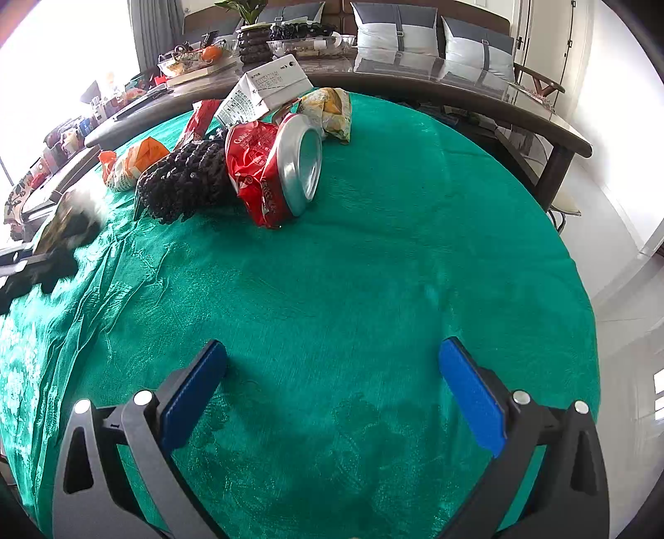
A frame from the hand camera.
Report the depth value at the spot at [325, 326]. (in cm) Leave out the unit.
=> 11.7
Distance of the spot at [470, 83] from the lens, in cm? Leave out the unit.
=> 123.2
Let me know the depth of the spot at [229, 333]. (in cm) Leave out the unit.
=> 11.5
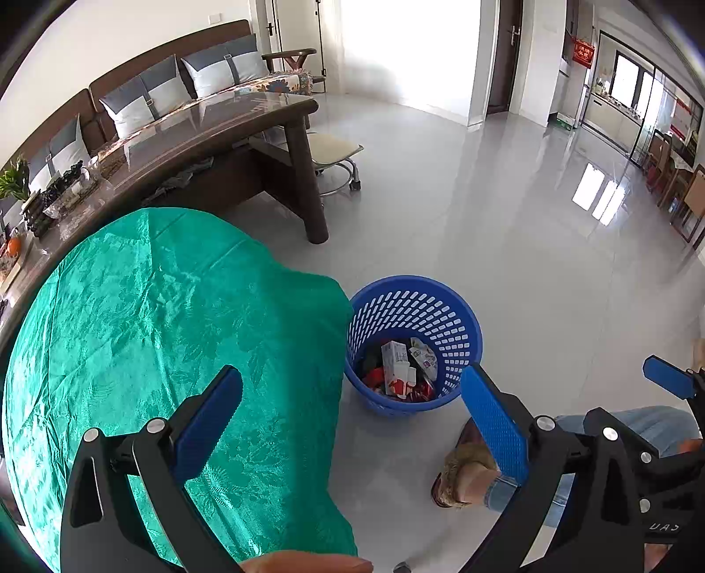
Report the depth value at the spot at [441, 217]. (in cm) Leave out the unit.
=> 100.0
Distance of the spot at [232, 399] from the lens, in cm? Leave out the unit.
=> 9.8
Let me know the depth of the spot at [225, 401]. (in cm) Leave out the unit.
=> 9.2
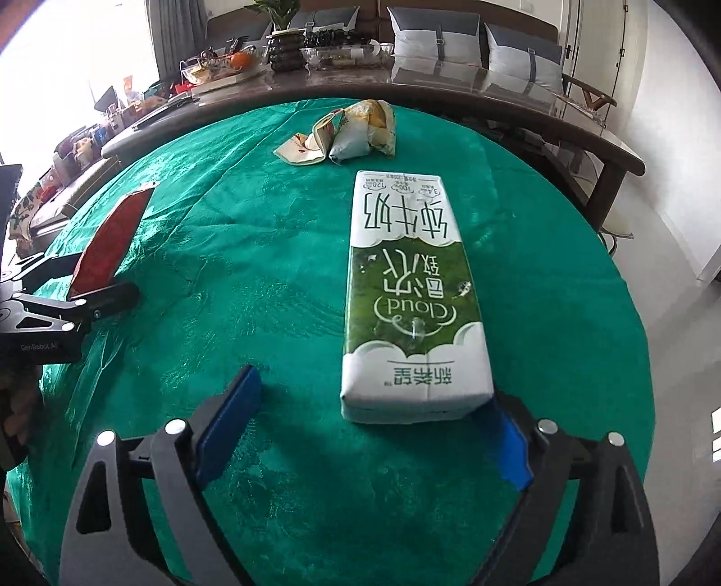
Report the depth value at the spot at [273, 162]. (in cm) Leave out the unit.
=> 23.4
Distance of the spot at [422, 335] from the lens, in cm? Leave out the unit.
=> 8.4
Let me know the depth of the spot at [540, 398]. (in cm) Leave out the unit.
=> 10.3
